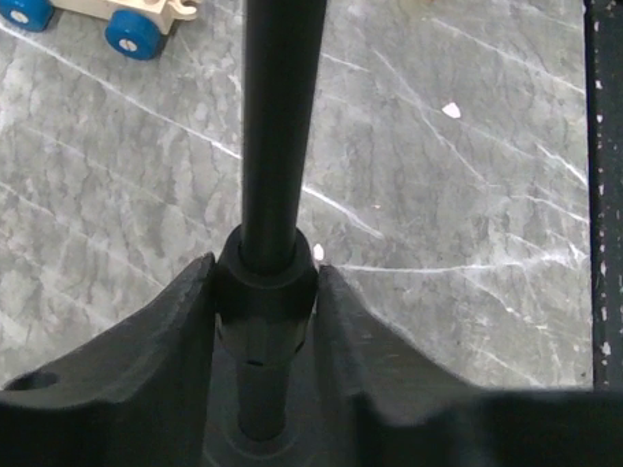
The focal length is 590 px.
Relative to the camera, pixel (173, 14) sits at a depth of 30.8 cm.
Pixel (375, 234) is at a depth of 29.6 cm.
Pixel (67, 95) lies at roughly 31.2 cm from the camera.
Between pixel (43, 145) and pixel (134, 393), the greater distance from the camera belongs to pixel (43, 145).
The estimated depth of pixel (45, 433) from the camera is 4.5 cm.
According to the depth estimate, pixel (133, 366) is 8.2 cm from the camera.
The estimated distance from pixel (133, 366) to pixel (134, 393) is 1.4 cm.
